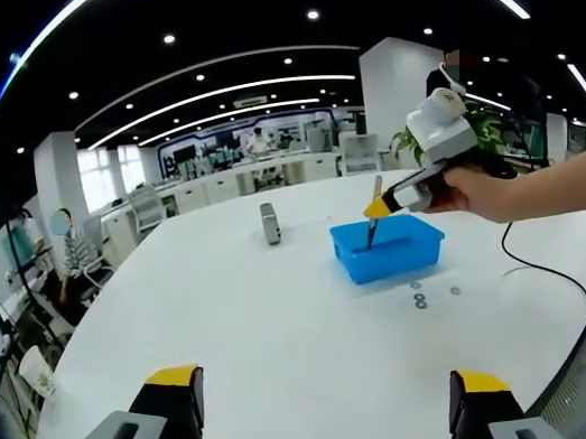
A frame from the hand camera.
The spot at (336,215) or the spot at (142,233), farther from camera?
(A) the spot at (142,233)
(B) the spot at (336,215)
Answer:
A
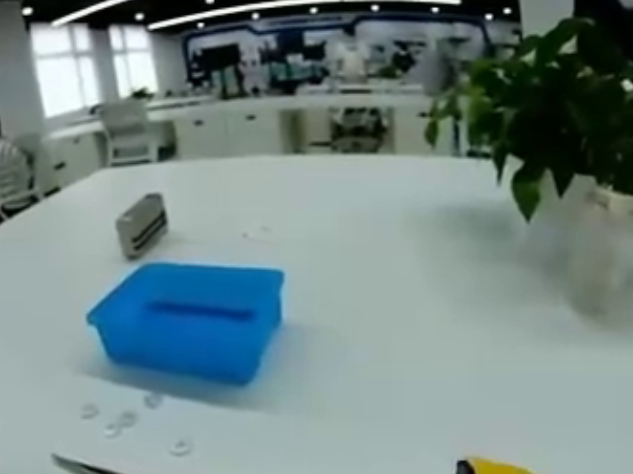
The spot at (509,415) or the spot at (502,121), farther from camera?
(A) the spot at (509,415)
(B) the spot at (502,121)
Answer:
B
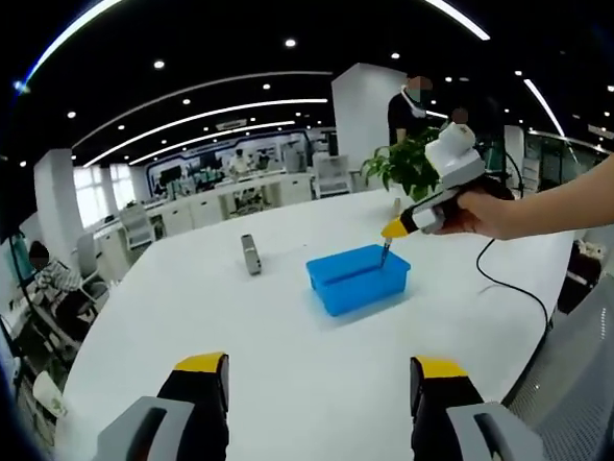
The spot at (259,202) or the spot at (364,93), farther from camera?
(A) the spot at (259,202)
(B) the spot at (364,93)
Answer:
A
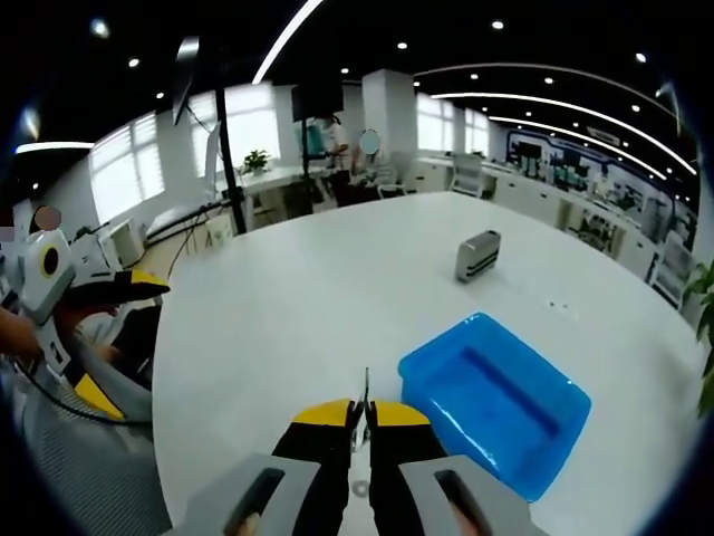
The spot at (403,117) or the spot at (421,202), farther from camera?
(A) the spot at (421,202)
(B) the spot at (403,117)
Answer:
B
